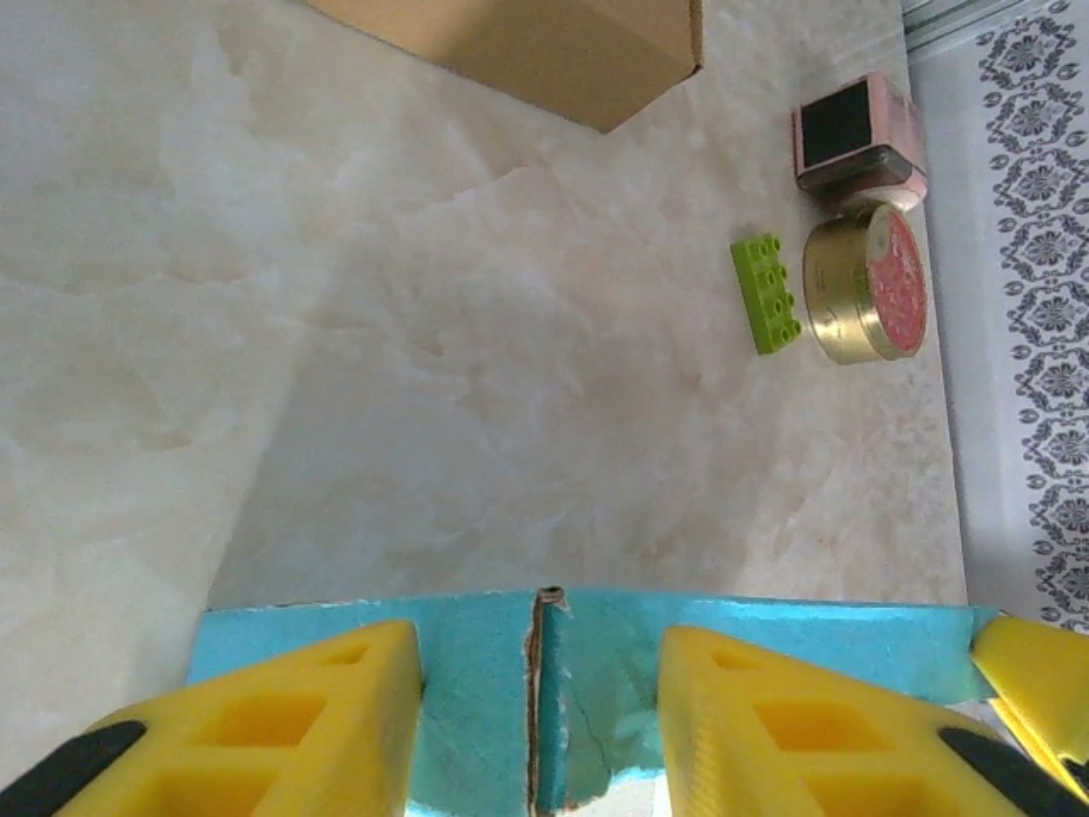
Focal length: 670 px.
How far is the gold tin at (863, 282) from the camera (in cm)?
41.0
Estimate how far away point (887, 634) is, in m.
0.140
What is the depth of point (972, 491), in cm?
63.5
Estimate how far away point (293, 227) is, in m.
0.199
